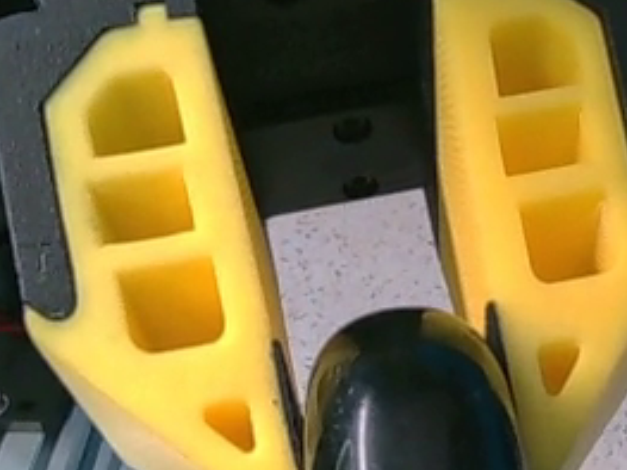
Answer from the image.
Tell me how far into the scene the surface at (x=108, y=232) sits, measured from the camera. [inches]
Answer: About 4.3 in.
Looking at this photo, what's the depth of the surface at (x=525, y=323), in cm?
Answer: About 10.1 cm.
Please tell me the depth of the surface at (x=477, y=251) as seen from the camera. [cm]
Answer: About 10.8 cm.
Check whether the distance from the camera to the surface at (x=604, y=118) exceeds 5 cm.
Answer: Yes.
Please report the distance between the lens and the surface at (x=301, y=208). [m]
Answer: About 0.170 m.
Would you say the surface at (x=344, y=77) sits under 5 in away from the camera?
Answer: No.
